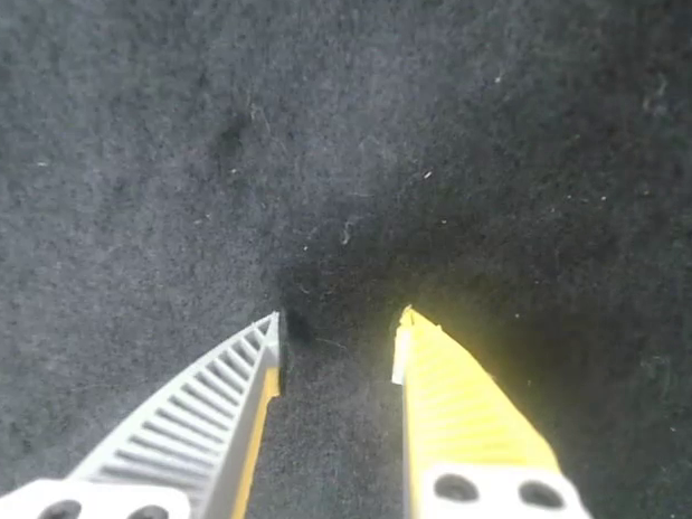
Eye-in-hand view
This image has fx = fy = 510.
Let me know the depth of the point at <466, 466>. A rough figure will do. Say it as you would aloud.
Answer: Seventy-three millimetres
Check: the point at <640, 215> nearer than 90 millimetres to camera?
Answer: No
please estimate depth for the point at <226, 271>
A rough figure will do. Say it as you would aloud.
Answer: One hundred nineteen millimetres
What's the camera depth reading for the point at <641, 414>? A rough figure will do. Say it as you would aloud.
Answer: One hundred thirty-three millimetres
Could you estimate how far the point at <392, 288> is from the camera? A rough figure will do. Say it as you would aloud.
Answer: One hundred twenty-one millimetres
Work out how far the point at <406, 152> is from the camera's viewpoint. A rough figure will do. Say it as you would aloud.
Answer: One hundred eleven millimetres
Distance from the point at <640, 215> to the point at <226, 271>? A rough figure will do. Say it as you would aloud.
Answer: Ninety-five millimetres
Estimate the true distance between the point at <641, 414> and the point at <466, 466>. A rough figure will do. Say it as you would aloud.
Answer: Eighty-four millimetres
